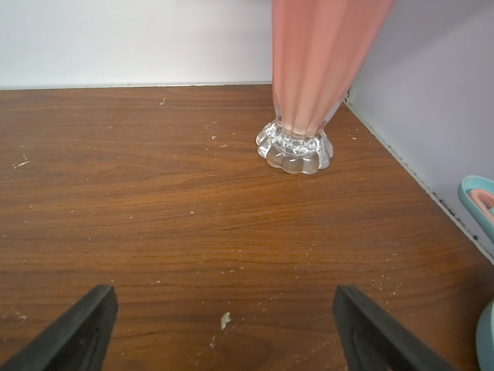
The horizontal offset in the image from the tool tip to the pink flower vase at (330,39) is 0.089 m right.
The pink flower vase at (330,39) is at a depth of 0.188 m.
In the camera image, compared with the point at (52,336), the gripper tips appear higher.
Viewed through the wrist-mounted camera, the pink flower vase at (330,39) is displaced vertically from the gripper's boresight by 0.084 m up.
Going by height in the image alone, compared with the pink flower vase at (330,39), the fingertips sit lower.
